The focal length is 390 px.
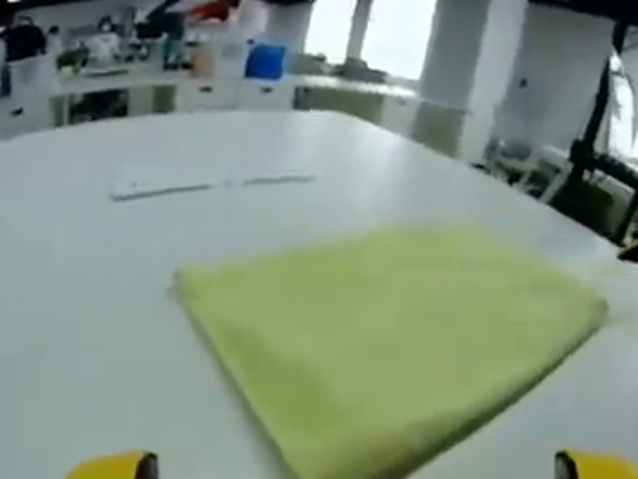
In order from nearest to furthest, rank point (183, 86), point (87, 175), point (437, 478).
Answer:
point (437, 478) → point (87, 175) → point (183, 86)

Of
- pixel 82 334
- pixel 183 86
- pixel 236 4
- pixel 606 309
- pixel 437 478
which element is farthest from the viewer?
pixel 236 4

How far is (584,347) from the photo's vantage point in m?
0.279

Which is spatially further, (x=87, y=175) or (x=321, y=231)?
(x=87, y=175)

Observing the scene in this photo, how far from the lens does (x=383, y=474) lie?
0.545ft

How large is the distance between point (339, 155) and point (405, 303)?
469mm

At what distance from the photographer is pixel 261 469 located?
16.4 centimetres

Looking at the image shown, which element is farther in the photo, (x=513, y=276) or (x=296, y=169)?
(x=296, y=169)

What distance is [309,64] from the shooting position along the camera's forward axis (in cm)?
504.1

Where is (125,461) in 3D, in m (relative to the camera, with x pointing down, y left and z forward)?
(0.059, 0.056, 0.084)

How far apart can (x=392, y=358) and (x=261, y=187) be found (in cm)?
32.8

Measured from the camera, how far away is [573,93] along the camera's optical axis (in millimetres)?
3652

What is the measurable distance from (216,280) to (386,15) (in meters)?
6.140

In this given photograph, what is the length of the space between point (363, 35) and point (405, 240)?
6200mm

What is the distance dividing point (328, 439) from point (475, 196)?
55.0cm

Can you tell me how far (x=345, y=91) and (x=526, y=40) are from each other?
9.808 feet

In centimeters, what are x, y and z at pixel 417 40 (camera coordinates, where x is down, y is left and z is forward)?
(-286.9, -131.0, 482.9)

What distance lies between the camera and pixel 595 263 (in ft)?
1.521

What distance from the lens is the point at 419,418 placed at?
0.662 feet

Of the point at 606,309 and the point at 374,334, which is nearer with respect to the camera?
the point at 374,334

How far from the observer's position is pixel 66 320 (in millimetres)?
236

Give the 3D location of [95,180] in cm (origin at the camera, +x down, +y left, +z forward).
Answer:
(-9.6, 32.7, 49.0)

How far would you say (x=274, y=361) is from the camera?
0.228m
